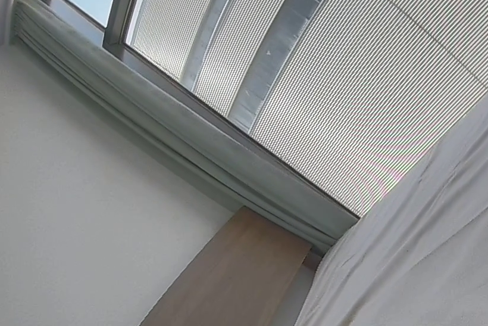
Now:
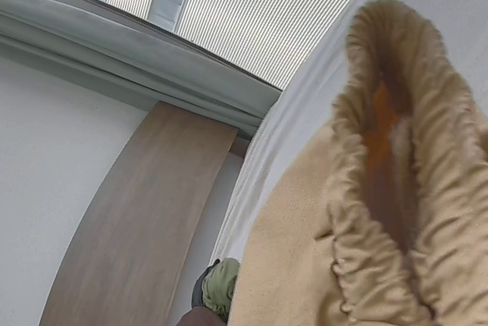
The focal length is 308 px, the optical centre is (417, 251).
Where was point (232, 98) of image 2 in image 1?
[310, 217]
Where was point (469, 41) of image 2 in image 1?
out of view
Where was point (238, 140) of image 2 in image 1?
[311, 254]
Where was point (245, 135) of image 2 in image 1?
[318, 252]
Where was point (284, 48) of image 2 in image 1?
[363, 180]
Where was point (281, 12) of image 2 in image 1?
[364, 148]
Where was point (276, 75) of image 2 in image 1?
[353, 203]
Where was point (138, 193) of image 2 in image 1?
[214, 290]
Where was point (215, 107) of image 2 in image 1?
[294, 222]
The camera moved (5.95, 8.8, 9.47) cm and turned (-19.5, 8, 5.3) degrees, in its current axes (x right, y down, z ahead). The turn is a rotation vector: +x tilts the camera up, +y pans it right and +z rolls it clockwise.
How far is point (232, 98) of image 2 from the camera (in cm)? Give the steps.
Match in image 1: (310, 217)
Lens distortion: too large to triangulate
Estimated depth ≈ 105.7 cm
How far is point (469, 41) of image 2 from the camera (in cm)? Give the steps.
Match in image 1: out of view, so can't triangulate
Estimated depth ≈ 16.0 cm
